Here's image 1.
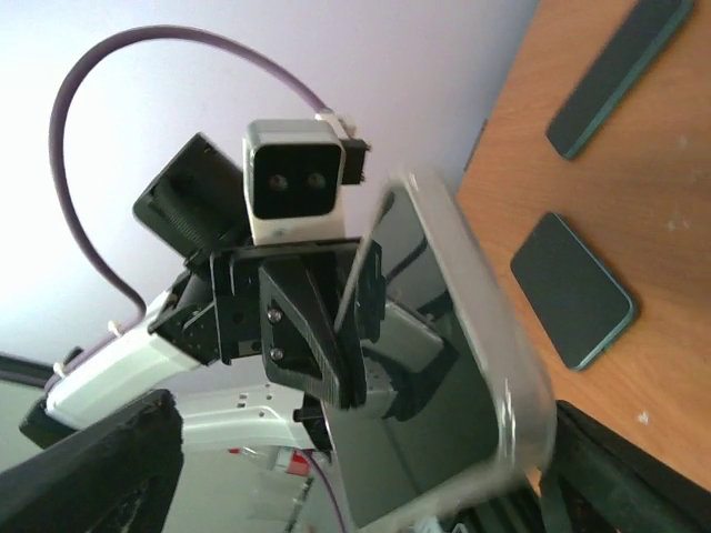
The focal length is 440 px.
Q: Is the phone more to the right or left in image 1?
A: right
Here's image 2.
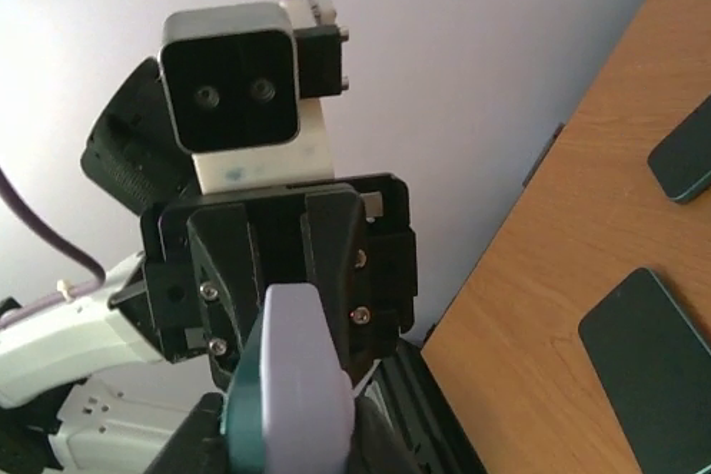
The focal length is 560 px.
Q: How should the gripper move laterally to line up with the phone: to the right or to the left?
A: right
